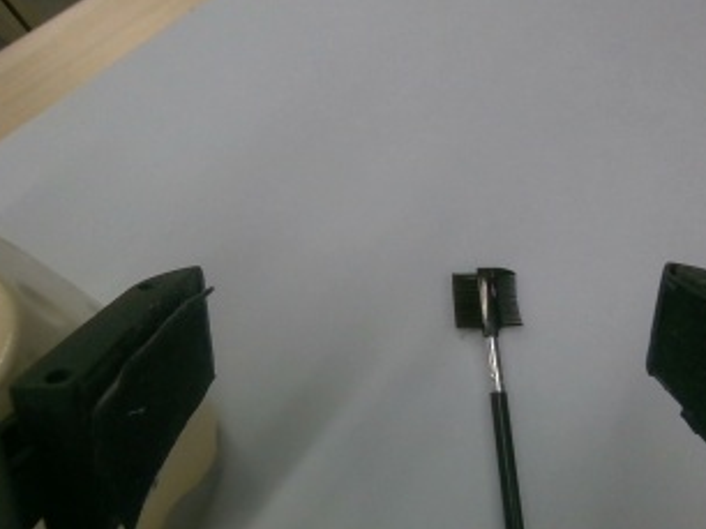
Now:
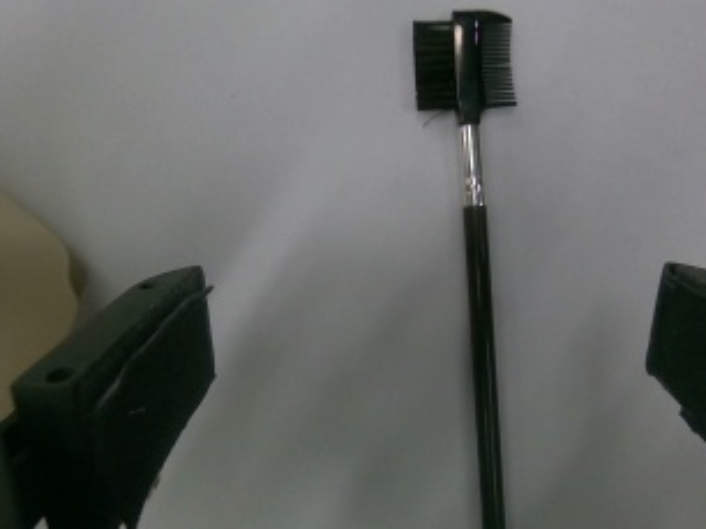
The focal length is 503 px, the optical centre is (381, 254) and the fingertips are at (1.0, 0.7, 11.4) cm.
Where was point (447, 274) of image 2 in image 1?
[479, 439]
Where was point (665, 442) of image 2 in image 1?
out of view
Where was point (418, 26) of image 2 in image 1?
[455, 277]
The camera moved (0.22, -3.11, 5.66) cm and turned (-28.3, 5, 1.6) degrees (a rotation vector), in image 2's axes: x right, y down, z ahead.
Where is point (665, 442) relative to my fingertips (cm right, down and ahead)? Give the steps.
In image 1: out of view, so can't triangulate
Depth ≈ 13.2 cm
Right of the camera = (x − centre x) × depth / focal length = (665 − 381) × 13.2 / 503 = 7.5 cm
Down from the camera = (y − centre y) × depth / focal length = (442 − 254) × 13.2 / 503 = 4.9 cm
Offset = (right, down, depth) − fingertips = (7.5, 4.9, 13.2) − (1.0, 0.7, 11.4) = (6.5, 4.2, 1.8) cm
Between the fingers? no
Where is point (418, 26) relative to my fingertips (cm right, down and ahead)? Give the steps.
In image 1: (455, 277)
Lens distortion: small, but there's too little parallax to triangulate reliably
Depth ≈ 12.8 cm
Right of the camera = (x − centre x) × depth / focal length = (418 − 381) × 12.8 / 503 = 0.9 cm
Down from the camera = (y − centre y) × depth / focal length = (26 − 254) × 12.8 / 503 = -5.8 cm
Offset = (right, down, depth) − fingertips = (0.9, -5.8, 12.8) − (1.0, 0.7, 11.4) = (-0.1, -6.5, 1.4) cm
Between the fingers? no
